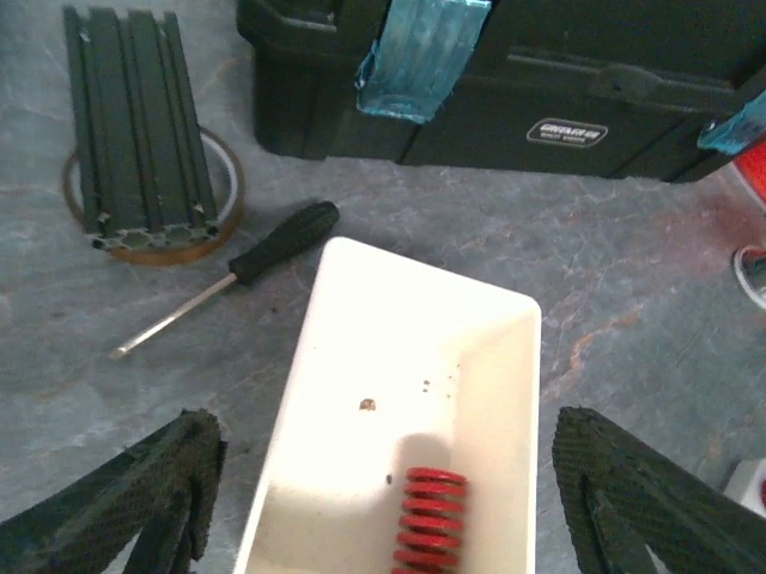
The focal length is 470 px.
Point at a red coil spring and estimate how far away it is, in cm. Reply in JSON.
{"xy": [429, 520], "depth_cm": 21.2}
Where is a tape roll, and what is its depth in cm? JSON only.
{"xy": [236, 184], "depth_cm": 27.6}
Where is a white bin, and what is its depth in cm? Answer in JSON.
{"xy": [418, 268], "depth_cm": 21.8}
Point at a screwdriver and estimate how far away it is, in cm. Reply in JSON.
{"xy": [259, 256], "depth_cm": 26.2}
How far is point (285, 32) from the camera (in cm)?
20.8
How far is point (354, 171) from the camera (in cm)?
32.6
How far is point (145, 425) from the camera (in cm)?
22.3
